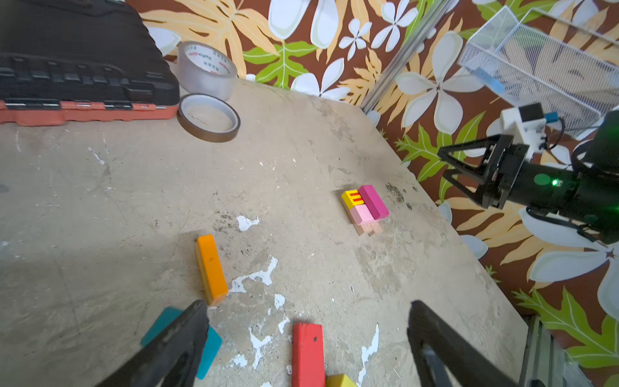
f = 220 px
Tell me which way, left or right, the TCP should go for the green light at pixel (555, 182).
right
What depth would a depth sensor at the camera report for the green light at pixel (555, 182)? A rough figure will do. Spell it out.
eleven inches
